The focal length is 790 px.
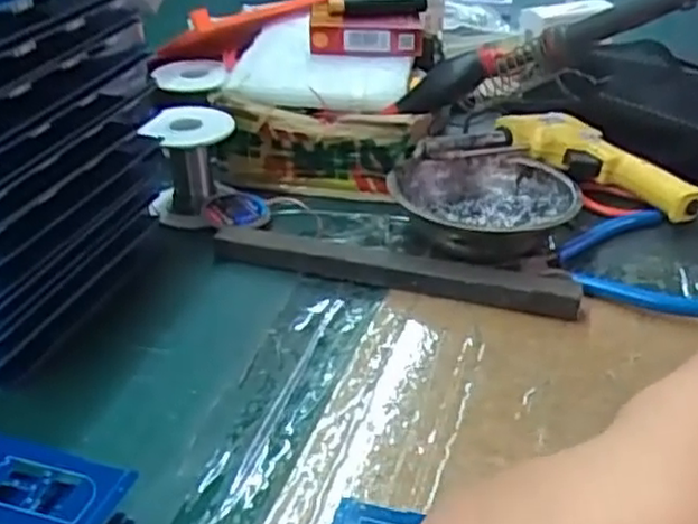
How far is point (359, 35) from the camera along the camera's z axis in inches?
24.32

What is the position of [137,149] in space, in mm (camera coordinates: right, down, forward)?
(-131, -70, 498)

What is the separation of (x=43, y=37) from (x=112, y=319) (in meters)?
0.165

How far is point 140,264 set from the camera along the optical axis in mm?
524

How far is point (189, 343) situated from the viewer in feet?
1.479

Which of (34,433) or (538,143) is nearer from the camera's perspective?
(34,433)

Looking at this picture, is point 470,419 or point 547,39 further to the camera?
point 547,39

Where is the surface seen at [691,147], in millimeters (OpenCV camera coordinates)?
(254, -85, 569)

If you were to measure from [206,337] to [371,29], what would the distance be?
0.296 m

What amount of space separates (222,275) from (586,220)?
25.7cm

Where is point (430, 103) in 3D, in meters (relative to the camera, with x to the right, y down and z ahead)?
(0.057, -0.111, 0.549)

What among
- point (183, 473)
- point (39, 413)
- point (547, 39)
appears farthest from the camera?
point (547, 39)

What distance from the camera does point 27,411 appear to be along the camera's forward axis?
0.413 metres

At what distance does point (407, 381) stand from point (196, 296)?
0.158 m

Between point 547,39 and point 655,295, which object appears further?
point 547,39

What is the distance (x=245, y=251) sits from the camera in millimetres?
516

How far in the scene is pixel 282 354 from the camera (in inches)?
17.53

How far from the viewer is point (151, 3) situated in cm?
60.4

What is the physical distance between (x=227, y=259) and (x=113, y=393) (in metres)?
0.131

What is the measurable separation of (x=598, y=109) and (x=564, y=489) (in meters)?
0.469

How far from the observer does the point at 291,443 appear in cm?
38.6

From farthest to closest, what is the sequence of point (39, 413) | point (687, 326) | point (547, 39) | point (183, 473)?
1. point (547, 39)
2. point (687, 326)
3. point (39, 413)
4. point (183, 473)

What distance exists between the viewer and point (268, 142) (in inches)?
22.75
